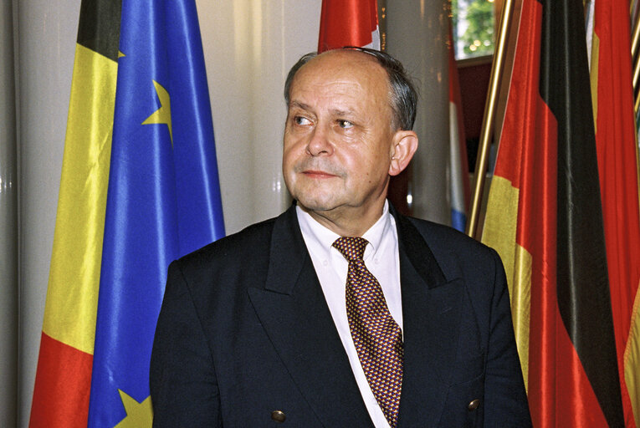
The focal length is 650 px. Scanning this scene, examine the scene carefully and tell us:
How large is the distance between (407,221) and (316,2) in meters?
1.24

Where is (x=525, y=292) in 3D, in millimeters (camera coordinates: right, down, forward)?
(701, 269, 2221)

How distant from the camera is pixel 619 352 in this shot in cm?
229

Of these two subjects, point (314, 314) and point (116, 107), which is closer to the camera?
point (314, 314)

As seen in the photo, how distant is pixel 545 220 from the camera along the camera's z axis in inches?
87.2

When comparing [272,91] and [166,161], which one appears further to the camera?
[272,91]

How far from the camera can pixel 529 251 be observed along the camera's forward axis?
2234 mm

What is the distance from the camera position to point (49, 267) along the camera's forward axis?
1.98m

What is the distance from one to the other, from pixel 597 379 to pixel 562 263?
1.29 feet

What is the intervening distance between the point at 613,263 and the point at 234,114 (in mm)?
1515

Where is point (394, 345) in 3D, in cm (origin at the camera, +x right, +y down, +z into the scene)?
(17, 29, 146)

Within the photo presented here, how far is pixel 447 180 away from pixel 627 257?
84 centimetres

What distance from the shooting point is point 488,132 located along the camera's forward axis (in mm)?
2467

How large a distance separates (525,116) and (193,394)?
1.53 meters

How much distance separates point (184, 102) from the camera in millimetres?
2020

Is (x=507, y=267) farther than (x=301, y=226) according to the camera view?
Yes

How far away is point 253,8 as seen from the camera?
262cm

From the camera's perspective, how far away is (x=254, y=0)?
2.61m

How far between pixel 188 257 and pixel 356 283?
1.27 ft

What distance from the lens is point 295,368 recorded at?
4.47ft

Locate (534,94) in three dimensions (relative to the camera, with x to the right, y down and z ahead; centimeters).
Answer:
(74, -41, 226)

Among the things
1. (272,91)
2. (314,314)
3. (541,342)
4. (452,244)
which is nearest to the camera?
(314,314)

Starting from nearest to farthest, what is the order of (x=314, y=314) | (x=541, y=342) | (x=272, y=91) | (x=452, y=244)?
1. (x=314, y=314)
2. (x=452, y=244)
3. (x=541, y=342)
4. (x=272, y=91)
